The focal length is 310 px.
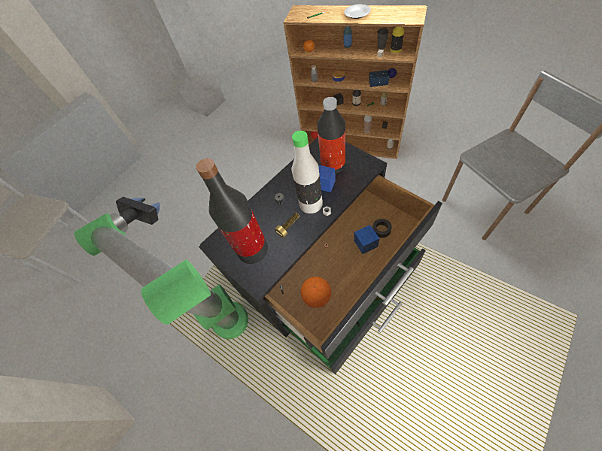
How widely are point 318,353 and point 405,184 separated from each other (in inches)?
72.44

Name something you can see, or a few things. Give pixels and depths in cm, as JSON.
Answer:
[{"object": "cube", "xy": [366, 239], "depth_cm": 81.3}, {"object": "bottle", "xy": [332, 136], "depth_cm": 73.4}]

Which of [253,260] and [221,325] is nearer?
[253,260]

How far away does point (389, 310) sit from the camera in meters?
1.014

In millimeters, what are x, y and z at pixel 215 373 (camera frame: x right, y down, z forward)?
(-513, 887, 1871)

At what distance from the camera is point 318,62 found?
2.236 m

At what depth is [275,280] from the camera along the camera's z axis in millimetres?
707

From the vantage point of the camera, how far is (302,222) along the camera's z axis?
779 mm

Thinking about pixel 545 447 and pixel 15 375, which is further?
pixel 15 375

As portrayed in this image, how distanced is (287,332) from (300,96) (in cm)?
191.6

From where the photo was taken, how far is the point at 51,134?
2.276 meters

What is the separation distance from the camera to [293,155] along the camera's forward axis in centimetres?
272.0

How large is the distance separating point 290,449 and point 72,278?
1.892 meters

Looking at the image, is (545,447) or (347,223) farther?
(545,447)

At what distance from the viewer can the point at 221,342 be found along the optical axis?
1.029m

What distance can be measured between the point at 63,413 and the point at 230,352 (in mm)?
1006

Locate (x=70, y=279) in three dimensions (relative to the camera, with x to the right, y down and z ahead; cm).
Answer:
(-166.8, 38.9, 225.5)

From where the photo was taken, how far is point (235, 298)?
110.2 centimetres
